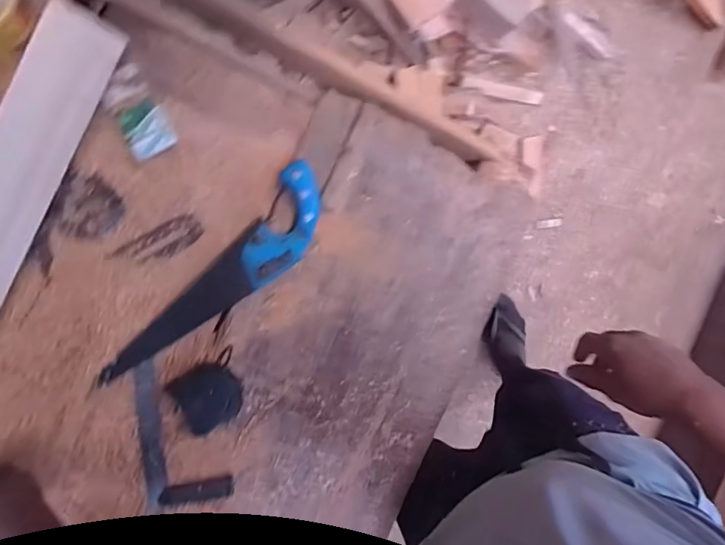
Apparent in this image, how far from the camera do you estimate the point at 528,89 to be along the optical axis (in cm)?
134.9

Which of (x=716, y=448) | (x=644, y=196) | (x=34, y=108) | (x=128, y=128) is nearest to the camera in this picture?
(x=716, y=448)

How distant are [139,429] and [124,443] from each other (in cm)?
3.0

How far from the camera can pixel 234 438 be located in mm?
678

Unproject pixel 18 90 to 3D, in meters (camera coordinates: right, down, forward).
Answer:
(-0.330, -0.174, 0.458)

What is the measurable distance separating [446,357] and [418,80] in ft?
2.388

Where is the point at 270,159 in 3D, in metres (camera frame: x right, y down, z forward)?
(-0.131, -0.161, 0.677)

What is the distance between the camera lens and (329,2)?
3.713ft

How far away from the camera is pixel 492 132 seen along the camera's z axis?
4.198 feet

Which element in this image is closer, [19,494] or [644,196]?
[19,494]

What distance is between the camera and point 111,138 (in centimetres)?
63.4

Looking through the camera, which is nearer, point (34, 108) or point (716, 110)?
point (34, 108)

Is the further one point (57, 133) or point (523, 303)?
point (523, 303)

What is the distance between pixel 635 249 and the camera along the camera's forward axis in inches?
61.00

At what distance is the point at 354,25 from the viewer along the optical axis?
3.618 ft

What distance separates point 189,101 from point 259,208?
42.8 centimetres

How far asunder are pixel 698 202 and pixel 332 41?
49.89 inches

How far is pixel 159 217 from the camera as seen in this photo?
671mm

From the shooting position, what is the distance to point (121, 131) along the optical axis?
641mm

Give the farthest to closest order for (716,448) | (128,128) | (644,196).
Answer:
(644,196) → (128,128) → (716,448)

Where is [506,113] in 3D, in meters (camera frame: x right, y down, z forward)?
(0.411, -0.454, 1.362)

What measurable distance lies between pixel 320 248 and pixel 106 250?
29.2cm

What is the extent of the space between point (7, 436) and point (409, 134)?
2.237 feet
